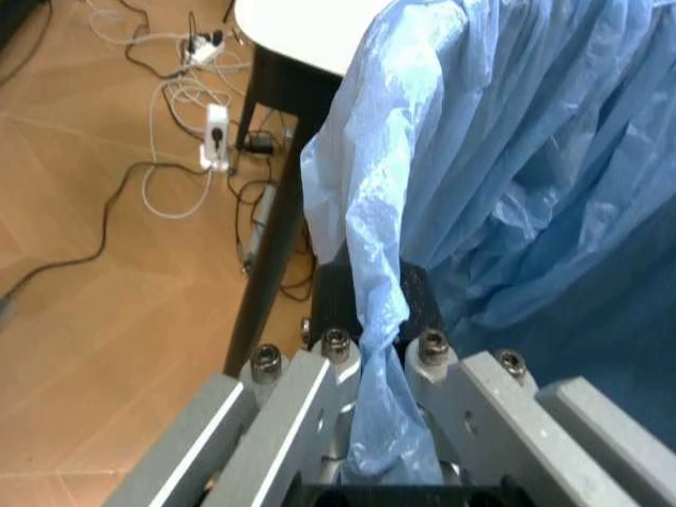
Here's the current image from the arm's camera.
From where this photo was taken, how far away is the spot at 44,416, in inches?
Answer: 28.7 inches
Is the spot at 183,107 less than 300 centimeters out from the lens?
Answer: Yes
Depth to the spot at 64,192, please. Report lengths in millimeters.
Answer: 997 millimeters
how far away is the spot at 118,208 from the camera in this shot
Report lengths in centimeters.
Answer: 103.4 centimeters
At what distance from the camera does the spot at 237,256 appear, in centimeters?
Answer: 110.1 centimeters
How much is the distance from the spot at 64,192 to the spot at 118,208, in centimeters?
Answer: 14.2 centimeters
